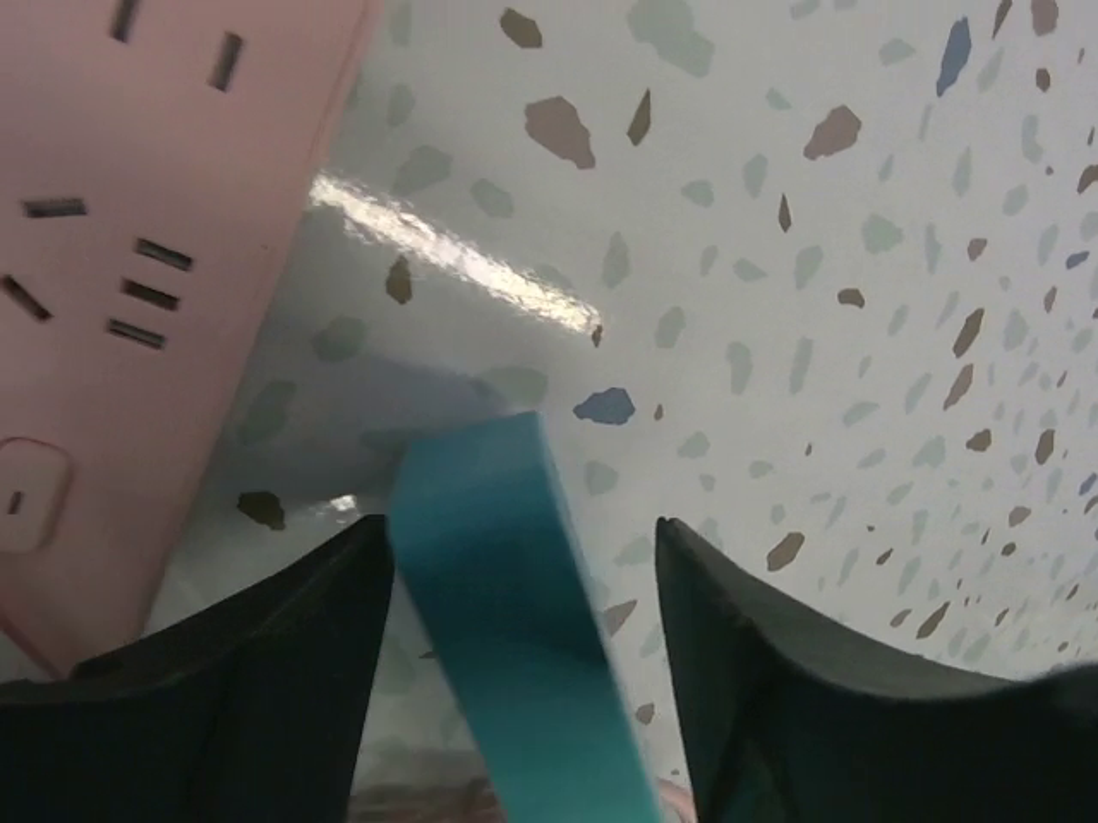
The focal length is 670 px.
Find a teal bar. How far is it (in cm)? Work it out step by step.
Position in the image: (515, 635)
Edge pixels: (439, 662), (592, 614)
Apparent size = √((592 - 439)² + (662 - 614)²) = 160 px
Physical size ≈ 3.1 cm
Distance from the camera = focal length · physical size / apparent size = 670 · 3.1 / 160 = 13.0 cm
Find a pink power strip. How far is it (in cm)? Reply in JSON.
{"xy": [122, 258], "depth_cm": 12.2}
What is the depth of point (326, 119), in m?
0.13
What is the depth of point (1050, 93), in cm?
23.3
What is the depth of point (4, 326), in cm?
11.7
